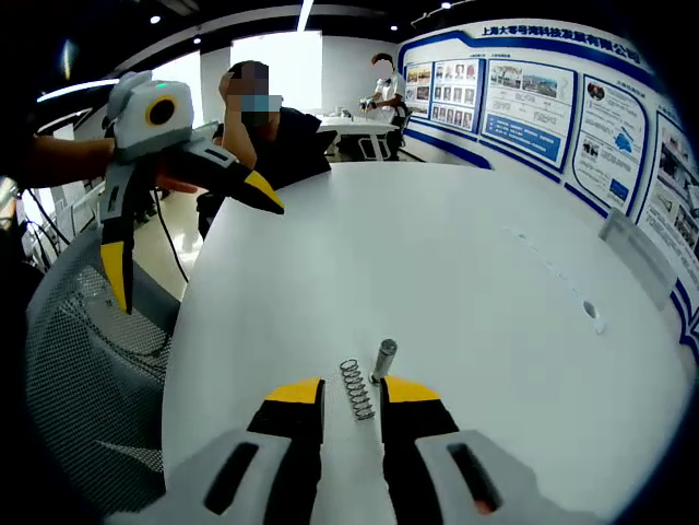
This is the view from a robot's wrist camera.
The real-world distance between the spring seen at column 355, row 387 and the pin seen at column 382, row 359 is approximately 4.6 centimeters.
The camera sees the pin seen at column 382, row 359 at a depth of 14.7 centimeters.
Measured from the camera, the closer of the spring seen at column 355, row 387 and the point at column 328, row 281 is the spring seen at column 355, row 387.
